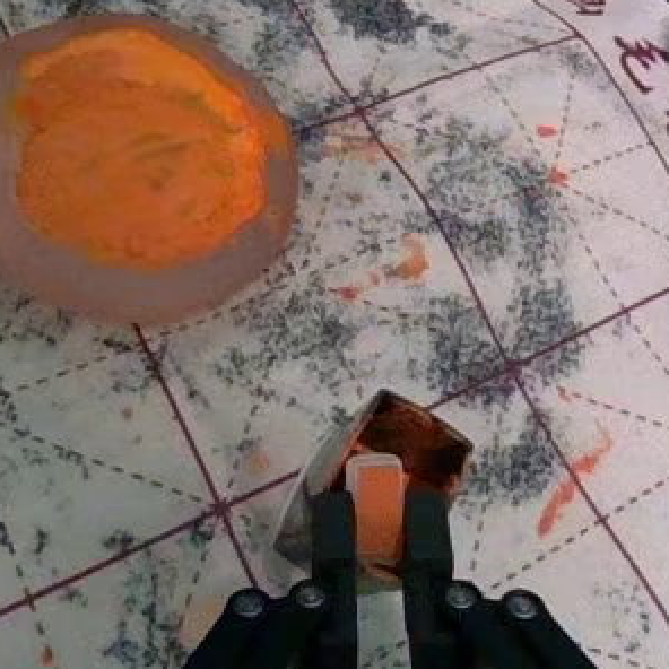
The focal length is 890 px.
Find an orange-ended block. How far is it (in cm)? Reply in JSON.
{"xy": [380, 482], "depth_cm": 15.6}
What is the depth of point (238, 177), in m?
0.26
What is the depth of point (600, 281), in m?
0.29
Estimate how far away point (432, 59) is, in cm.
32.1
